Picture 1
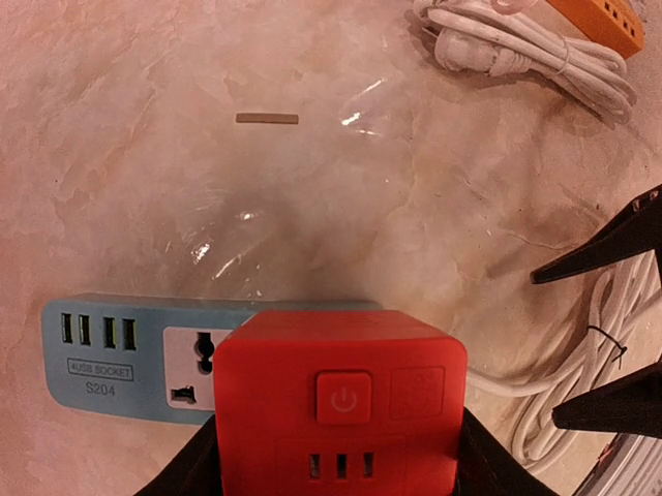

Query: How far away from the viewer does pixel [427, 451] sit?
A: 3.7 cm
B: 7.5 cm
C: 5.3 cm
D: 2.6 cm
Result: B
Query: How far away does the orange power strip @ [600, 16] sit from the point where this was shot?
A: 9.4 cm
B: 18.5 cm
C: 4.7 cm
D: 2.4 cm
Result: B
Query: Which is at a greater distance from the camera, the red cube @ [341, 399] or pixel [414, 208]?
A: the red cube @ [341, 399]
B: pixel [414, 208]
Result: B
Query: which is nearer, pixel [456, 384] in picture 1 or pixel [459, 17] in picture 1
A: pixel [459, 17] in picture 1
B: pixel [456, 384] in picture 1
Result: B
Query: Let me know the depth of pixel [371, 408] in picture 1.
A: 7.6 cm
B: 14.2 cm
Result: A
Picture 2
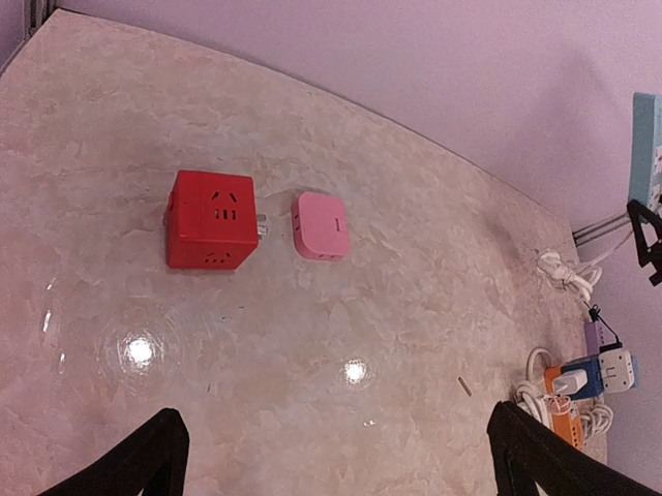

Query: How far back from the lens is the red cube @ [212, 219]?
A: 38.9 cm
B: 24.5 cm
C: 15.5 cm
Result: B
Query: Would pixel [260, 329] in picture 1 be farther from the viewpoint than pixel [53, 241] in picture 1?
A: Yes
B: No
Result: B
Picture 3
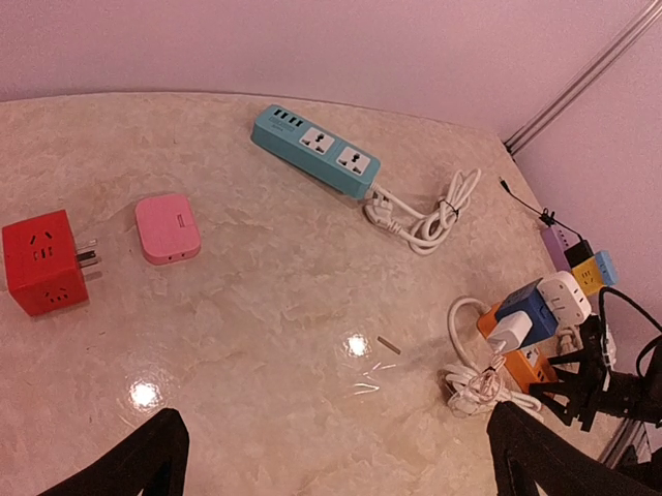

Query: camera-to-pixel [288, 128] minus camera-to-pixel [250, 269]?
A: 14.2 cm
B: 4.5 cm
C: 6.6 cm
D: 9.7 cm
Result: C
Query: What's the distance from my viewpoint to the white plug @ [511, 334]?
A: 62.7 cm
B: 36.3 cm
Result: B
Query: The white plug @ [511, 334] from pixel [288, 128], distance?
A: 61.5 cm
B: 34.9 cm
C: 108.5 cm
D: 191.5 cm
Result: B
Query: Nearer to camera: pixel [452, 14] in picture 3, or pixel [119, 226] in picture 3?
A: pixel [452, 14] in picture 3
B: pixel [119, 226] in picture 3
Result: B
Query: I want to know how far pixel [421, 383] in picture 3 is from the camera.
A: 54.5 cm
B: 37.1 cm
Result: B
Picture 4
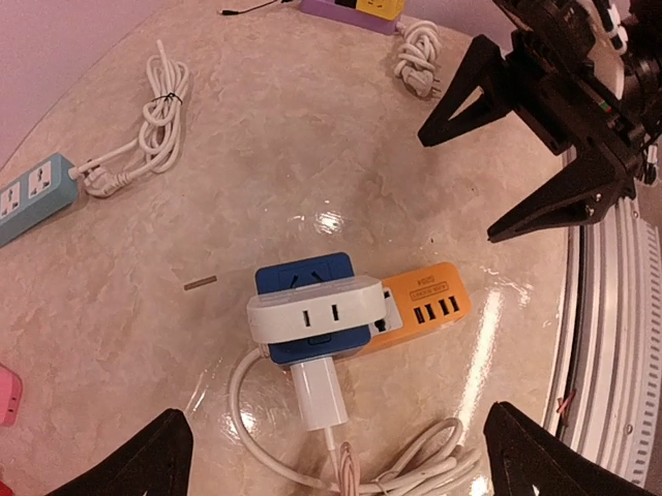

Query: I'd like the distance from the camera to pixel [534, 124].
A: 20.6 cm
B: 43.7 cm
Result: A
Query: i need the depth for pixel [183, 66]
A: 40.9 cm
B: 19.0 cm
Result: A
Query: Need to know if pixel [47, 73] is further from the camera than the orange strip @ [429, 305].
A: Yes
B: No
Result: A
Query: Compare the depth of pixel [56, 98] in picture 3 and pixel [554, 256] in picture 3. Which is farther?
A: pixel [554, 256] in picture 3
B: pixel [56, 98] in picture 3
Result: A
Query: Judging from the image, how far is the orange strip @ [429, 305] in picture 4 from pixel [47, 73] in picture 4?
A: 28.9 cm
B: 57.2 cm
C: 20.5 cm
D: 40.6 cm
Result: B
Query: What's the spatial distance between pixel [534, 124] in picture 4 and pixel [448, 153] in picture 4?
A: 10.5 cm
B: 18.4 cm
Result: B
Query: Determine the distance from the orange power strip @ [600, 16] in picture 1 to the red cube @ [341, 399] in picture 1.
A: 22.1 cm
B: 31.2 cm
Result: B
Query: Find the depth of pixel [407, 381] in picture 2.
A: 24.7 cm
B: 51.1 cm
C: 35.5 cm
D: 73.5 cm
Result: C
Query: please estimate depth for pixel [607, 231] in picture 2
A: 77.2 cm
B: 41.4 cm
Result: A
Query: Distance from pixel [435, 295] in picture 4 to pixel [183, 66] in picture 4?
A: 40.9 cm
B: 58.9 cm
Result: A
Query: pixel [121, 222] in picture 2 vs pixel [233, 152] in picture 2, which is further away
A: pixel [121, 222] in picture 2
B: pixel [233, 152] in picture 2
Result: B
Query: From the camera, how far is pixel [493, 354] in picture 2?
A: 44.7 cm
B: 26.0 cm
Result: A
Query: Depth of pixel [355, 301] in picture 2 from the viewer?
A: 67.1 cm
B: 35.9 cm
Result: B
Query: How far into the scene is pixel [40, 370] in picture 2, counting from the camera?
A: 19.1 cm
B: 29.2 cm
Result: A
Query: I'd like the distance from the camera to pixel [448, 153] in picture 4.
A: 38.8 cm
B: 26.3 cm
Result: A
